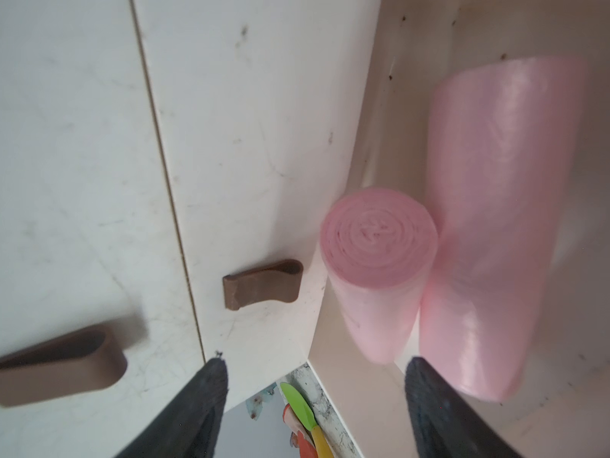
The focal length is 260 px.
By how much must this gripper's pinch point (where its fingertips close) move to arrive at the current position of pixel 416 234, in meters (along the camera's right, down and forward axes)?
(0.040, -0.048, 0.001)

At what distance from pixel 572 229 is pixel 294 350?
17.2 cm

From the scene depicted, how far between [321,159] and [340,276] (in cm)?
4.8

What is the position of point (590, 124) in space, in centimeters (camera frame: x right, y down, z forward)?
(12.0, -4.1, 10.5)

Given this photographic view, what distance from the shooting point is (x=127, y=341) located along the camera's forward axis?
0.103 meters

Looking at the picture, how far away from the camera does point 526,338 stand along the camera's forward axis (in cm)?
10.2

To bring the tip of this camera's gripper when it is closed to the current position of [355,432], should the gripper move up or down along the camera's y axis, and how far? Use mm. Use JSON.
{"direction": "down", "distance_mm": 84}

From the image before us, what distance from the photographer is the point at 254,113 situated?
85mm

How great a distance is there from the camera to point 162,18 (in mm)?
62

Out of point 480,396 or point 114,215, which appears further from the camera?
point 480,396

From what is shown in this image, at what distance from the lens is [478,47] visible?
0.432 feet

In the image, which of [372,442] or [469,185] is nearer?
[469,185]

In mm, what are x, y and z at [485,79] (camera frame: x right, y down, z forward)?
(63, -49, 89)

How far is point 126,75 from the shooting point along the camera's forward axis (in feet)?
0.209

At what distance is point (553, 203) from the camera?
0.298 feet

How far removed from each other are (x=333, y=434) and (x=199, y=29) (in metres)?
0.476

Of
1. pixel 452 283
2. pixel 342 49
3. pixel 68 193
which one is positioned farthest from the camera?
pixel 452 283

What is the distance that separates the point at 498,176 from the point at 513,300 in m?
0.045

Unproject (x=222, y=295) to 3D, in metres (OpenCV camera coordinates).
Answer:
(-0.038, 0.029, 0.119)

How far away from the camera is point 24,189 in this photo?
0.210 ft

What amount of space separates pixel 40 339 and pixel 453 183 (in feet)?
0.510

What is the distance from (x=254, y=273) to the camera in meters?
0.118

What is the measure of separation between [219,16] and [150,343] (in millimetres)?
114

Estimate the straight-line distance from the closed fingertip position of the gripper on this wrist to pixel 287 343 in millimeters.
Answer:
86

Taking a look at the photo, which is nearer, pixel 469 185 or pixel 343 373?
pixel 469 185

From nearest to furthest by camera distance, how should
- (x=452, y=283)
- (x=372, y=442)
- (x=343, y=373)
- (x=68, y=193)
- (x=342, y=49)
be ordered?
(x=68, y=193) → (x=342, y=49) → (x=452, y=283) → (x=372, y=442) → (x=343, y=373)

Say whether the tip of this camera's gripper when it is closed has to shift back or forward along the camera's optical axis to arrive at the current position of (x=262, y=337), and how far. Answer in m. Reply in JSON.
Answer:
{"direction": "forward", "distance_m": 0.060}
